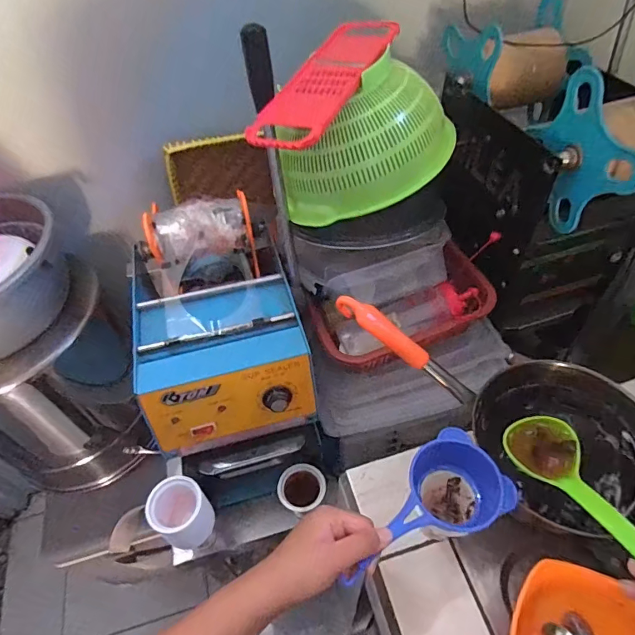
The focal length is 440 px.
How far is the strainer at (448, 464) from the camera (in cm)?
43.4
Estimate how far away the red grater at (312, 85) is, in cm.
49.9
